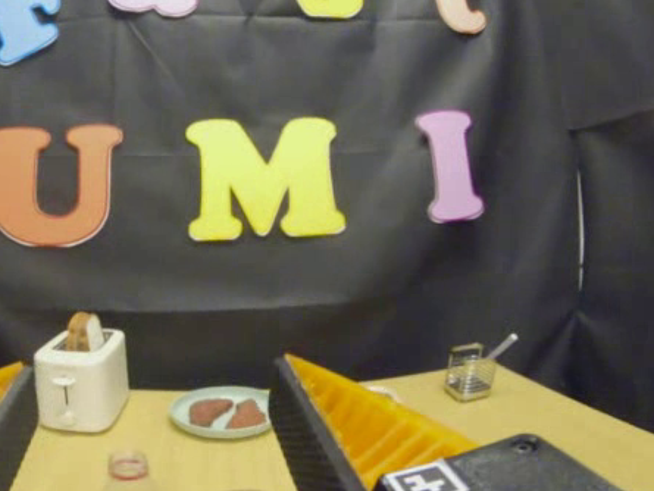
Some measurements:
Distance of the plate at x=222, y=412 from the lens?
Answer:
Approximately 82.8 centimetres
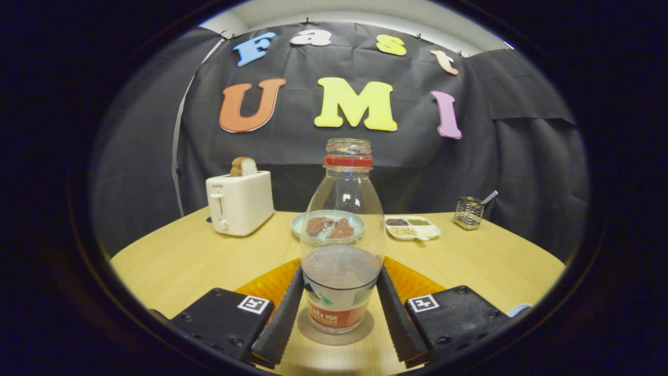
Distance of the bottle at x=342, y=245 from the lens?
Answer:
Approximately 9.6 centimetres
